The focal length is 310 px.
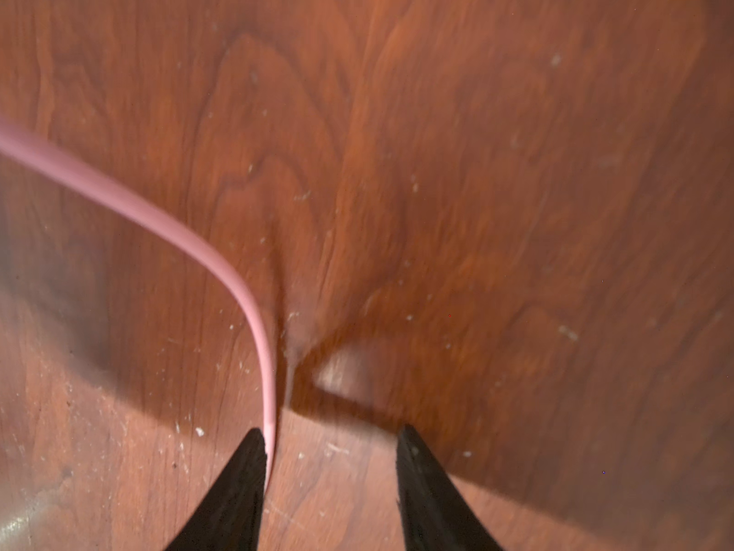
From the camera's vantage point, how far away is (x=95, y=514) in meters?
0.150

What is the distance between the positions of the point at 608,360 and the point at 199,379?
12.7 cm

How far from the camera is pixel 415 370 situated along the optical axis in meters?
0.093

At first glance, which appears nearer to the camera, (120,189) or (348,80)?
(348,80)

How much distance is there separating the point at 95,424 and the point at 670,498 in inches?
8.21

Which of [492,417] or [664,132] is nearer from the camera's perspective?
[664,132]

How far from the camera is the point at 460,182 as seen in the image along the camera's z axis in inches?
3.13

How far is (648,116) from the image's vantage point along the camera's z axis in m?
0.070

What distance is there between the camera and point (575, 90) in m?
0.071

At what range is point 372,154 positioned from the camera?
8.2 cm

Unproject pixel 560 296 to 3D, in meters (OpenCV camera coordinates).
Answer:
(0.046, 0.005, 0.081)

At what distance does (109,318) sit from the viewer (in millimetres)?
115

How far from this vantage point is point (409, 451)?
0.090 meters

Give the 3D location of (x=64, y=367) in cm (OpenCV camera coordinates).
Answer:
(-14.1, 4.0, 12.9)

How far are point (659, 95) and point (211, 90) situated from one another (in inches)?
4.22

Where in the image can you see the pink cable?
[267,381]

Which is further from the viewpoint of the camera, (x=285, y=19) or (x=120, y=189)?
(x=120, y=189)

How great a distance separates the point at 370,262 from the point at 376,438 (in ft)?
0.178
